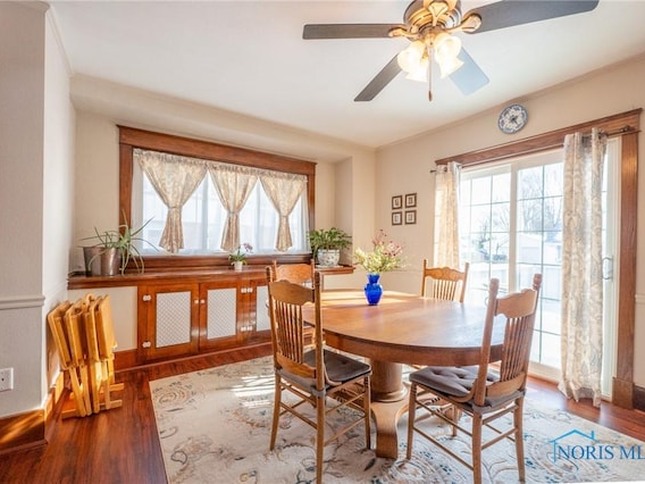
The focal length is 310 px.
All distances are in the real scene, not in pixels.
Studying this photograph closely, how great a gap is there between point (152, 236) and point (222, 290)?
986 mm

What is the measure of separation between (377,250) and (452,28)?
4.36 ft

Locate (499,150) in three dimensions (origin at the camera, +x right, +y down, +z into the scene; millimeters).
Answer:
(1786, -929, 3234)

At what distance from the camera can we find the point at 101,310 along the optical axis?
2177mm

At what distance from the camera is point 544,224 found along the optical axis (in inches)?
118

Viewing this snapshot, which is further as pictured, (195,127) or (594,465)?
(195,127)

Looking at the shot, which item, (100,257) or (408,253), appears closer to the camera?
(100,257)

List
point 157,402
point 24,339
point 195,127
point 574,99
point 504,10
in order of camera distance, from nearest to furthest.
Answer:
1. point 504,10
2. point 24,339
3. point 157,402
4. point 574,99
5. point 195,127

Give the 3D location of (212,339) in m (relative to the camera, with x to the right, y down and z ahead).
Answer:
(-1.21, 1.06, 3.34)

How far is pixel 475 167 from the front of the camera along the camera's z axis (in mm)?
3521

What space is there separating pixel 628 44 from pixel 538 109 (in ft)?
2.36

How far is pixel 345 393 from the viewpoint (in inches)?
80.3

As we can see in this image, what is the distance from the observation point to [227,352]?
11.2ft

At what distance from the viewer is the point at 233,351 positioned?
345 cm

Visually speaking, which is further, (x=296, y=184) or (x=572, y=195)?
(x=296, y=184)

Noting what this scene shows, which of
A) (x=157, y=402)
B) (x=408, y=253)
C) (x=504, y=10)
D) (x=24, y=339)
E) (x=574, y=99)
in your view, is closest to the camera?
(x=504, y=10)

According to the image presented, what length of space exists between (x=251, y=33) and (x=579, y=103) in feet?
8.95

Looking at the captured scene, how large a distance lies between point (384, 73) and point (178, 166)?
2.59 metres

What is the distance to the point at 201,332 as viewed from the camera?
128 inches

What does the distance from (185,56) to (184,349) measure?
2694 mm

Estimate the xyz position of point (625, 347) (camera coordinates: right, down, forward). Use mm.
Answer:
(2289, 798, 2454)

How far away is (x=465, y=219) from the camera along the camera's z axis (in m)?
3.70

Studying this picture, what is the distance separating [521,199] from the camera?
10.4ft
